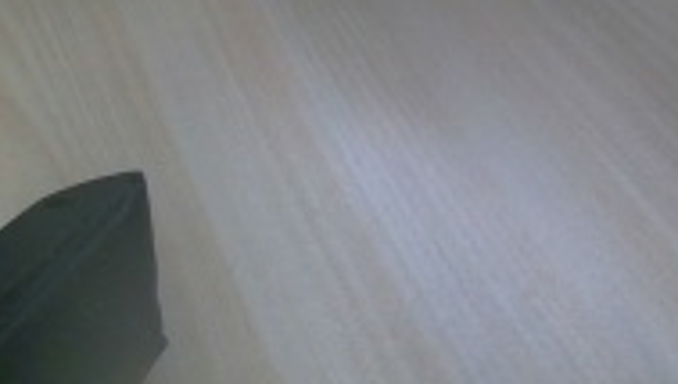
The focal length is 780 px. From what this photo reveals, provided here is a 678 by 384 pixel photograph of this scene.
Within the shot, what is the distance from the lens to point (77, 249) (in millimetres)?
80

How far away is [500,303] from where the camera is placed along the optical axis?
5.90 inches

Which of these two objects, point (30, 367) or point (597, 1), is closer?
point (30, 367)

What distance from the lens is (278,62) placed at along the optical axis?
19.1 cm

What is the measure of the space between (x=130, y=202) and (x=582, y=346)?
9.1 cm

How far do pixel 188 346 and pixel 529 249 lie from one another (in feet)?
0.229

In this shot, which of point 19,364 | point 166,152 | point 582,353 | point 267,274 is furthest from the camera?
point 166,152

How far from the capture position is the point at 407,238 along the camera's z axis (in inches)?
6.33

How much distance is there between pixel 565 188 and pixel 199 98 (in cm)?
8.8

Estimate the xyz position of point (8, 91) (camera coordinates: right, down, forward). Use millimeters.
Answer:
(-80, -25, 200)

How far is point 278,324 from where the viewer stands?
15.7cm

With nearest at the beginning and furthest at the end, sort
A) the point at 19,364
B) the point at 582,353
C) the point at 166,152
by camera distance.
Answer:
the point at 19,364 → the point at 582,353 → the point at 166,152

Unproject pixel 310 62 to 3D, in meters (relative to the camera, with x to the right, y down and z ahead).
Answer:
(-0.006, -0.031, 0.189)

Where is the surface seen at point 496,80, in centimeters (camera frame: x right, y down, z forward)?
(3.7, -2.6, 17.6)

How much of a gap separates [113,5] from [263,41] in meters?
0.045

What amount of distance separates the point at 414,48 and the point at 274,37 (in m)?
0.035

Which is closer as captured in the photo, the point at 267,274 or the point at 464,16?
the point at 267,274

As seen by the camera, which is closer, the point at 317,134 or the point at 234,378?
the point at 234,378

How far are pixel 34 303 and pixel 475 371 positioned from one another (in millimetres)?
92

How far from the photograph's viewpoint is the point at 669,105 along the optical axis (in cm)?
16.5

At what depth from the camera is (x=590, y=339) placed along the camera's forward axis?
0.469 feet

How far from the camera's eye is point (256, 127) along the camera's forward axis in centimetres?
18.2

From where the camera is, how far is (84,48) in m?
0.204
